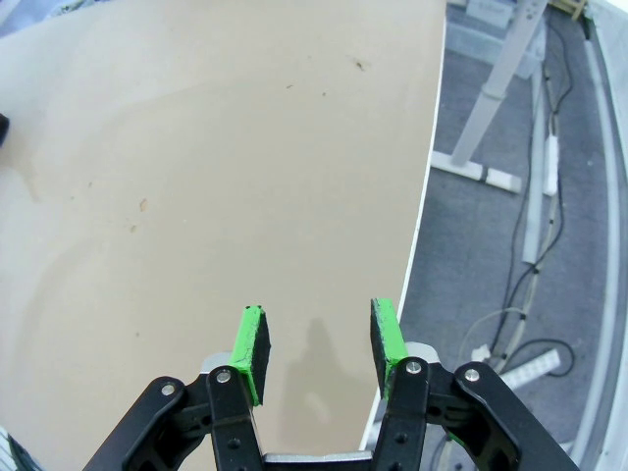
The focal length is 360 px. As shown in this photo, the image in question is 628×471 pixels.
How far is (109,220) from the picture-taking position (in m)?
0.283

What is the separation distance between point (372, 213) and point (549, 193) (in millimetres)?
1196

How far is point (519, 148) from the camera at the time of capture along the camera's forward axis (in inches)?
46.29

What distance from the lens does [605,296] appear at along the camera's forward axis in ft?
3.205

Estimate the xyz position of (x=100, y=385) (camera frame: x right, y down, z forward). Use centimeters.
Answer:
(-18.0, 12.0, 24.4)

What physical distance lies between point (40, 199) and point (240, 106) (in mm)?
244

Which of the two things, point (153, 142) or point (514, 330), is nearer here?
point (153, 142)

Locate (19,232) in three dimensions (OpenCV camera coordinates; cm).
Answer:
(-32.9, -1.2, 29.9)

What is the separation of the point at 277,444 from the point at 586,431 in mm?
1284

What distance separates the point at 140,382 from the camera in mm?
242

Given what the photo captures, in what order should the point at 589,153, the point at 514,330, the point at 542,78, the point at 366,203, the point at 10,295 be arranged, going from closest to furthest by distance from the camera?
1. the point at 366,203
2. the point at 10,295
3. the point at 514,330
4. the point at 589,153
5. the point at 542,78

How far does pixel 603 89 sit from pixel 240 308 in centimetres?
193.0

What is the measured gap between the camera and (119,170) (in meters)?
0.296

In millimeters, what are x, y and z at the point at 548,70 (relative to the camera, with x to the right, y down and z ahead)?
(1088, -804, 1268)

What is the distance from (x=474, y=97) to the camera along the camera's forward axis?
49.68 inches

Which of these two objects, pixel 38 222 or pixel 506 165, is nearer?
pixel 38 222

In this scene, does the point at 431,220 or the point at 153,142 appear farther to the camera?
the point at 431,220

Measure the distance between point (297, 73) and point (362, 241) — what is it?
16.8 centimetres

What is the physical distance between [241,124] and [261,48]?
0.094 meters

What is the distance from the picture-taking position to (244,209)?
26.8 cm

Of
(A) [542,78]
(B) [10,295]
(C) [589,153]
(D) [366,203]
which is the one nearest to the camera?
(D) [366,203]

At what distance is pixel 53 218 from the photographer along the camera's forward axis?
0.294 meters

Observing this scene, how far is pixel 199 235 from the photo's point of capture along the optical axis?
26.7cm
